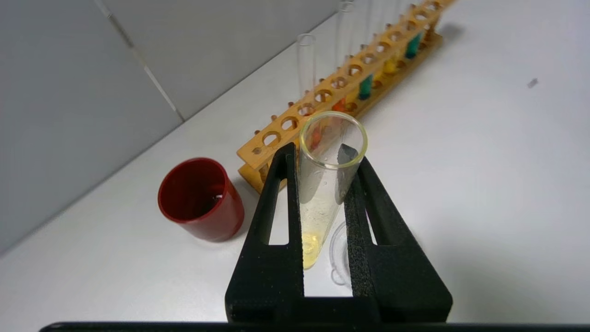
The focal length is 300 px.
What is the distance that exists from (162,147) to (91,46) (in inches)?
7.23

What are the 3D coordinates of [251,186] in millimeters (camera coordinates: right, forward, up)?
(-57, 425, -33)

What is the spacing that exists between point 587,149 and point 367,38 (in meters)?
0.365

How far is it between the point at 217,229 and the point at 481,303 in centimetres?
29.4

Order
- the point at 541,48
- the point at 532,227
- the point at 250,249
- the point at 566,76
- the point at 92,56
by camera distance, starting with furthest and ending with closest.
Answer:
the point at 541,48 > the point at 566,76 > the point at 92,56 > the point at 532,227 > the point at 250,249

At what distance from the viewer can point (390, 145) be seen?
1.389 ft

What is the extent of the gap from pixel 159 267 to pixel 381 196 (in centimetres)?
37.2

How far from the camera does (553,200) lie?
345mm

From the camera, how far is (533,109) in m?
0.414

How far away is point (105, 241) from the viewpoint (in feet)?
1.374

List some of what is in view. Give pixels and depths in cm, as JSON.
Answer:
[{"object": "tube", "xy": [323, 185], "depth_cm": 10.7}]

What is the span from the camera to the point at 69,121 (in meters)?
0.386

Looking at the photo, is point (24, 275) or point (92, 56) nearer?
point (92, 56)

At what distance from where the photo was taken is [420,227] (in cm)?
35.5

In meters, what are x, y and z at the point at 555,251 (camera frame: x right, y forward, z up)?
(0.283, 0.317, -0.094)

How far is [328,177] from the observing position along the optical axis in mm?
103

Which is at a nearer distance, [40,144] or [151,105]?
[40,144]

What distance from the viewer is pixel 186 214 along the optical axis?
37.0 cm
